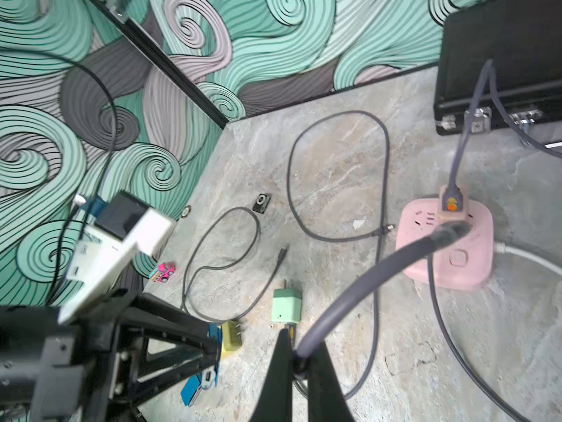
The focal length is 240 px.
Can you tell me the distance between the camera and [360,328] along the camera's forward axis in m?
0.305

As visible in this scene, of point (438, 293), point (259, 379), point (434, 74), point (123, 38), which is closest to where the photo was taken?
point (438, 293)

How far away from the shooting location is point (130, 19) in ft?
2.053

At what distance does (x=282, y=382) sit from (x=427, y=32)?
0.574m

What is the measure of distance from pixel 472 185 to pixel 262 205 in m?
0.368

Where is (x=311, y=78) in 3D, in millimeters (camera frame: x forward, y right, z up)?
(597, 80, 314)

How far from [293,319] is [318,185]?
0.231 m

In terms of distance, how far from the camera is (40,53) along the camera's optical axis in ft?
1.760

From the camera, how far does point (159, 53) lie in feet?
2.236

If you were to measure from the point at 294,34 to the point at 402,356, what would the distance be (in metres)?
0.588

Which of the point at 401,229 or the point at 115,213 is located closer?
the point at 115,213

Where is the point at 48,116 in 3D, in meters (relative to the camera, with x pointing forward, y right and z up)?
(0.552, -0.502, 0.192)

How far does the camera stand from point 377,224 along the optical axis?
0.355m

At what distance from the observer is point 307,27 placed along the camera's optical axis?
496mm

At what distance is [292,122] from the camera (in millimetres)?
609

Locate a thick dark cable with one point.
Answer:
[375,269]

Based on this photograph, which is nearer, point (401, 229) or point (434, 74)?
point (401, 229)

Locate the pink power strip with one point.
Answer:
[447,252]

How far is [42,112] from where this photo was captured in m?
0.545
